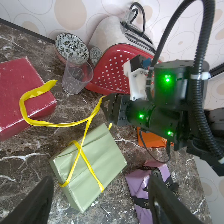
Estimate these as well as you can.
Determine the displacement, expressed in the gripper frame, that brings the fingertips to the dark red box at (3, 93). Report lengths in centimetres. Move 19.8 centimeters left, 0.4 centimeters up and 18.5 centimeters forward.
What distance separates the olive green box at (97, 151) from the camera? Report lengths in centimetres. Roughly 33.0 centimeters.
